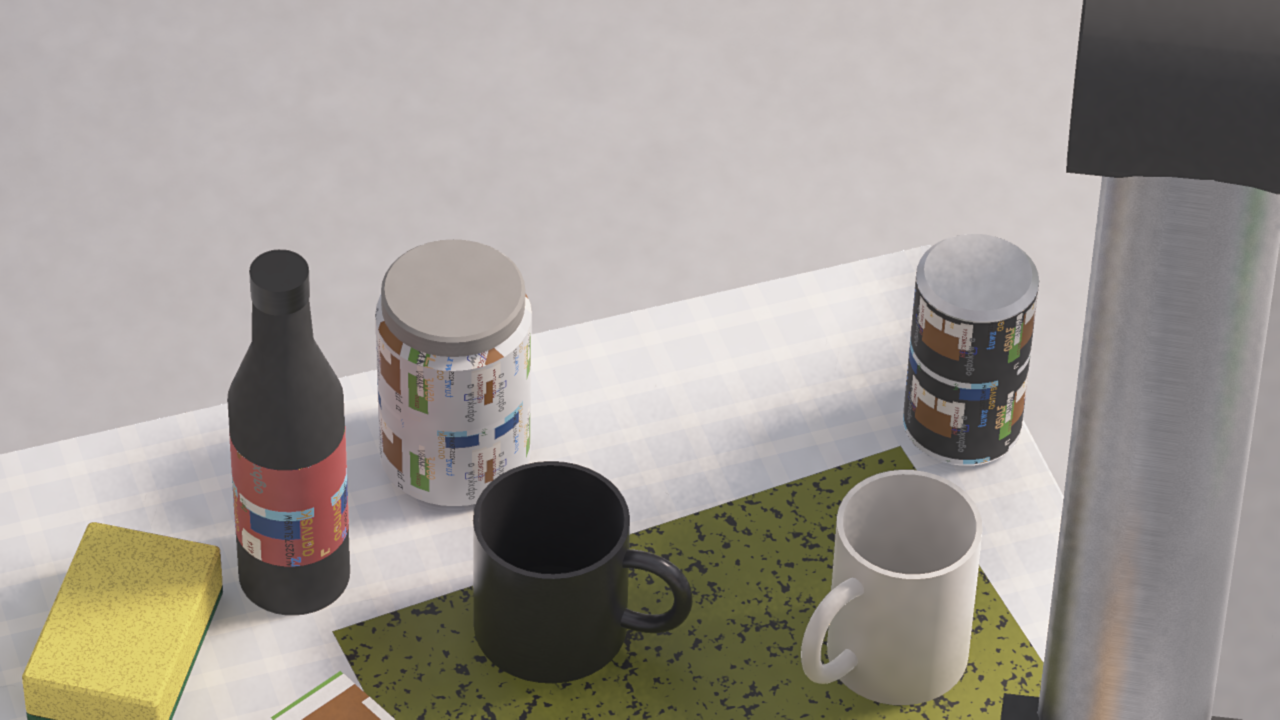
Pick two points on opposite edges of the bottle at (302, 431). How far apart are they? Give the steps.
Real size: about 6.0 cm
Opposite edges: (229, 435), (344, 429)
Apparent size = sqrt((344 - 229)^2 + (435 - 429)^2) = 115 px
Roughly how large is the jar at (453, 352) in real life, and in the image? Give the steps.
Real size: about 14.8 cm
Opposite edges: (453, 239), (453, 505)
Apparent size = 505 - 239 = 266 px
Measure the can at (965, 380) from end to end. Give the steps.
Real size: about 13.3 cm
Opposite edges: (956, 464), (982, 234)
Apparent size = sqrt((982 - 956)^2 + (464 - 234)^2) = 231 px
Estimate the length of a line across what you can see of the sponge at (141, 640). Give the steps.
Real size: about 8.0 cm
Opposite edges: (52, 605), (194, 661)
Apparent size = sqrt((194 - 52)^2 + (661 - 605)^2) = 153 px
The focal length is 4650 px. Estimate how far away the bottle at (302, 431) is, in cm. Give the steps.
Distance from the camera = focal length * real size / apparent size = 4650 * 6.0 / 115 = 242.6 cm
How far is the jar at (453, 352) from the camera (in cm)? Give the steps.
Distance from the camera = focal length * real size / apparent size = 4650 * 14.8 / 266 = 258.7 cm
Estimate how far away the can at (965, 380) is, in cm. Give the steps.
Distance from the camera = focal length * real size / apparent size = 4650 * 13.3 / 231 = 267.7 cm
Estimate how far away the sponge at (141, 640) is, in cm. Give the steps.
Distance from the camera = focal length * real size / apparent size = 4650 * 8.0 / 153 = 243.1 cm
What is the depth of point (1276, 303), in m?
2.79
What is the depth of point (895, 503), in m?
2.43
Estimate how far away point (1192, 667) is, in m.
2.18
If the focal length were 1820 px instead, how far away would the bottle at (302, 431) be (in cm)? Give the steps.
Distance from the camera = focal length * real size / apparent size = 1820 * 6.0 / 115 = 95.0 cm
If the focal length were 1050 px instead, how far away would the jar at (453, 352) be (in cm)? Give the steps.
Distance from the camera = focal length * real size / apparent size = 1050 * 14.8 / 266 = 58.4 cm
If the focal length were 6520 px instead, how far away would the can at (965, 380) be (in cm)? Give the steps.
Distance from the camera = focal length * real size / apparent size = 6520 * 13.3 / 231 = 375.4 cm
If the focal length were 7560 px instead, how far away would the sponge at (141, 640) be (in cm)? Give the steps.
Distance from the camera = focal length * real size / apparent size = 7560 * 8.0 / 153 = 395.3 cm
